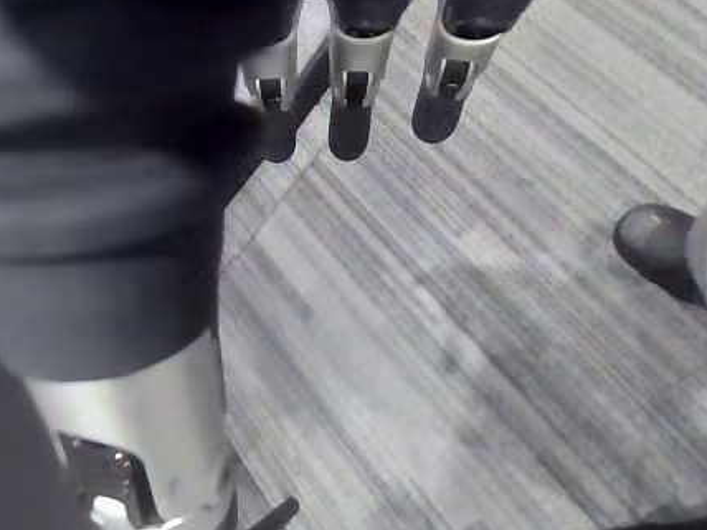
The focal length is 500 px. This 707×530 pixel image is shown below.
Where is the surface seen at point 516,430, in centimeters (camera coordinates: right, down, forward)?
(18.7, 19.3, 61.4)

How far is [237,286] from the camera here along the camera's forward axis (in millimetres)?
788

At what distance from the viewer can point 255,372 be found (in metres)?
0.753

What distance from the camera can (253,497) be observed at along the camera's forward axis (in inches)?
28.61

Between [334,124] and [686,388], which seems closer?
[334,124]

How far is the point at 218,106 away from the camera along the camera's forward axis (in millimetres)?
50

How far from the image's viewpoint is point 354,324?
27.54 inches

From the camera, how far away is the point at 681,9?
0.617 metres

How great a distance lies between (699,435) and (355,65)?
1.969ft

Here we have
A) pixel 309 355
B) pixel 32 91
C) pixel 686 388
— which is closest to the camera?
pixel 32 91

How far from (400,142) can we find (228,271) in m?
0.334

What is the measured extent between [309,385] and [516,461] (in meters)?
0.276

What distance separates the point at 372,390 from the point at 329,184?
11.91 inches

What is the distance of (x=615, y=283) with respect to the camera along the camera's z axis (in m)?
0.603

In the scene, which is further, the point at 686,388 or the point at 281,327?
the point at 281,327

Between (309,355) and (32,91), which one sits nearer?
(32,91)

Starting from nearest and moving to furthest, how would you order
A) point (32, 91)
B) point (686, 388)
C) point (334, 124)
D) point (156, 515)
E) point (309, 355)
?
point (32, 91)
point (156, 515)
point (334, 124)
point (686, 388)
point (309, 355)

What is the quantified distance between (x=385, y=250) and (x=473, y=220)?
0.384 ft

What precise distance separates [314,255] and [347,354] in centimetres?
15.3

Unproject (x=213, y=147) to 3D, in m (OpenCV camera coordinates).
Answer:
(-0.014, -0.012, 0.050)

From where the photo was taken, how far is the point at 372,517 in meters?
0.657

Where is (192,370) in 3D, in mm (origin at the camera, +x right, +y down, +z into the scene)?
(-21, 14, 64)

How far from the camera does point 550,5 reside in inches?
26.14
